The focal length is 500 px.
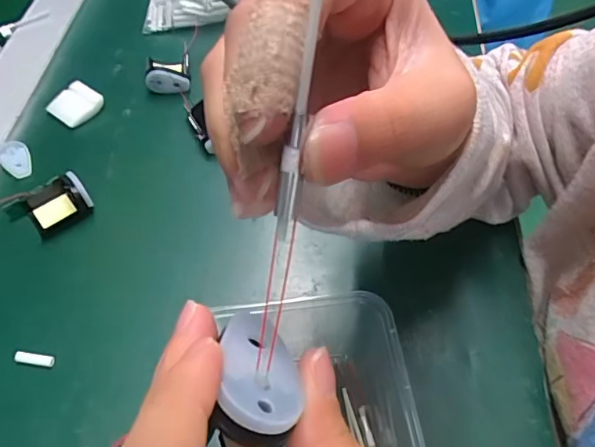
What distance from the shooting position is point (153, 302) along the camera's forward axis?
1.097 feet

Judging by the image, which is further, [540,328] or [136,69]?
[136,69]

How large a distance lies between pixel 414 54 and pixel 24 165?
1.139 feet

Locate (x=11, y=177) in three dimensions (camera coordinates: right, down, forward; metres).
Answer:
(-0.217, -0.035, 0.381)

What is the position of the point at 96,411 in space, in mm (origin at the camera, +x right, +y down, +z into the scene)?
(-116, 108, 291)

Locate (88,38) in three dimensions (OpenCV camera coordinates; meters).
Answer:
(-0.195, -0.172, 0.466)

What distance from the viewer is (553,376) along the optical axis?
28.5cm

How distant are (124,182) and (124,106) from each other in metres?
0.08

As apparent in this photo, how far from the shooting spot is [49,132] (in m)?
0.40

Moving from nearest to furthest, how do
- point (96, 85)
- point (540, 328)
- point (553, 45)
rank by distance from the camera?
point (553, 45), point (540, 328), point (96, 85)

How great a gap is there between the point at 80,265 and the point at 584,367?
1.014 ft

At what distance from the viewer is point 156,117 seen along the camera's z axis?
423 mm

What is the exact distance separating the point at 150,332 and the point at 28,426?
0.08 meters

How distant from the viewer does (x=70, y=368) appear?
0.30 meters

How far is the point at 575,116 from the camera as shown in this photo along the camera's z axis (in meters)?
0.26

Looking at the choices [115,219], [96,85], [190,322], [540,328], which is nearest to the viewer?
[190,322]

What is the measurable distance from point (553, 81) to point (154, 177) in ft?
0.92

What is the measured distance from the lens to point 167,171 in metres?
0.40

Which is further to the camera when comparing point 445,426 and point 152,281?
point 152,281

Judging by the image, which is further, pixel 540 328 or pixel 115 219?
pixel 115 219

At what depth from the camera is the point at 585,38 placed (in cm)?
25.7

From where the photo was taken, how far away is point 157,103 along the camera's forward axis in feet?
1.42

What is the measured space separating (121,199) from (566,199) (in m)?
0.30
